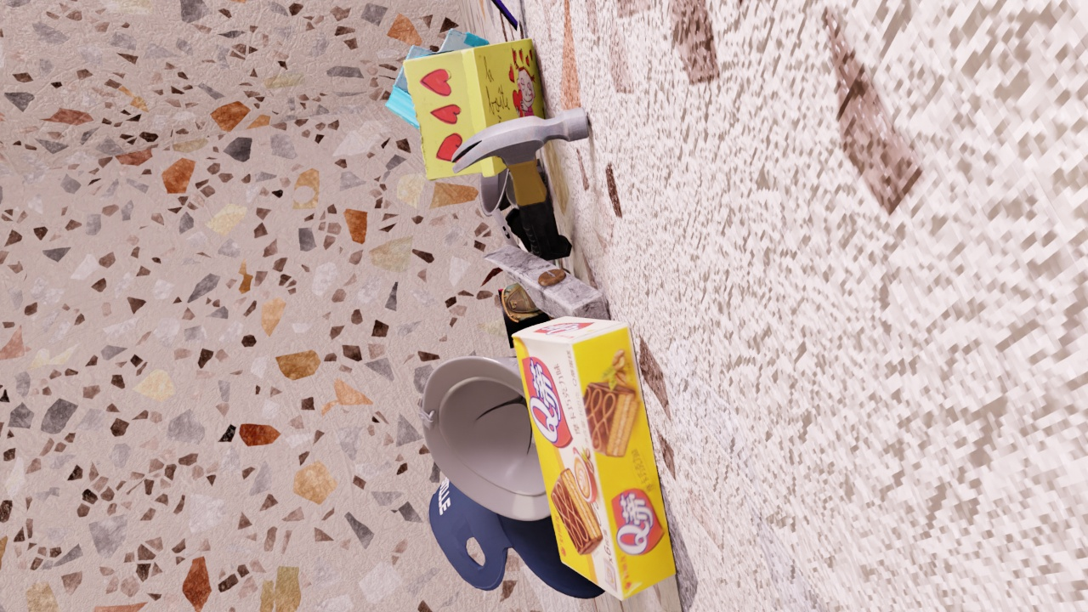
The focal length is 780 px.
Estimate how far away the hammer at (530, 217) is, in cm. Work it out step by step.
Opposite edges: (536, 116), (537, 256)
Physical size parallel to the image plane ≈ 14.1 cm
Apparent size = √((537 − 536)² + (256 − 116)²) = 140 px
Depth = focal length × physical size / apparent size = 780 × 14.1 / 140 = 78.6 cm
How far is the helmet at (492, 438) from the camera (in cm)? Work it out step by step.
Opposite edges: (468, 356), (503, 516)
Physical size parallel to the image plane ≈ 18.2 cm
Apparent size = √((503 − 468)² + (516 − 356)²) = 164 px
Depth = focal length × physical size / apparent size = 780 × 18.2 / 164 = 86.6 cm
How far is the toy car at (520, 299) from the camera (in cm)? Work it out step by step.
Opposite edges: (500, 304), (566, 276)
Physical size parallel to the image plane ≈ 8.8 cm
Apparent size = √((566 − 500)² + (304 − 276)²) = 72 px
Depth = focal length × physical size / apparent size = 780 × 8.8 / 72 = 95.3 cm
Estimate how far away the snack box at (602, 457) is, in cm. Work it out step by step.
Opposite edges: (567, 315), (624, 598)
Physical size parallel to the image plane ≈ 25.7 cm
Apparent size = √((624 − 567)² + (598 − 315)²) = 289 px
Depth = focal length × physical size / apparent size = 780 × 25.7 / 289 = 69.4 cm
